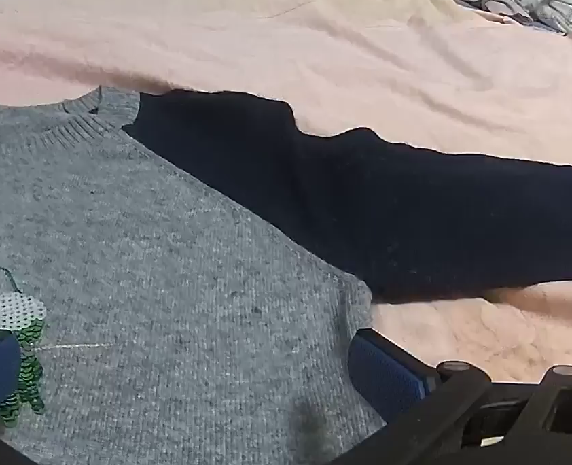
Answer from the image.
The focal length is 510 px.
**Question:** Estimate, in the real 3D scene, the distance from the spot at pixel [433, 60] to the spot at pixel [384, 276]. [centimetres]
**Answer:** 35.6 cm

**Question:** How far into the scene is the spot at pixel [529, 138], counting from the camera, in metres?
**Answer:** 0.383 m

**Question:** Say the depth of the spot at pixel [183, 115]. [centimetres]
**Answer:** 31.4 cm

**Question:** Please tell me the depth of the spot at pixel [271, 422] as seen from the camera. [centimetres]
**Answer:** 16.3 cm

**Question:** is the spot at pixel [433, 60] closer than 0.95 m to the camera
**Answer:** yes

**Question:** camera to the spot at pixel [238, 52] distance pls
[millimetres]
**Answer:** 440 mm

